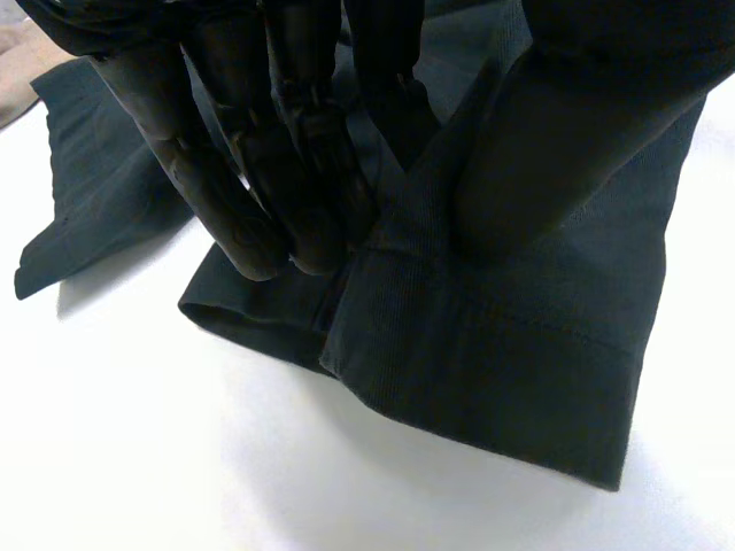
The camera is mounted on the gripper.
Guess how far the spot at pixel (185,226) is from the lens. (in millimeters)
Its depth is about 239 mm.
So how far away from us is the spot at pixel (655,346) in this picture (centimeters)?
I'd say 15.8 cm.
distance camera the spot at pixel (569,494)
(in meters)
Approximately 0.145 m.
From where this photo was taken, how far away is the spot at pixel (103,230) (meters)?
It's roughly 0.240 m from the lens.
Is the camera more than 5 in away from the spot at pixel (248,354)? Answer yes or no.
yes
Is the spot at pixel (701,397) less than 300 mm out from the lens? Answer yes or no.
yes
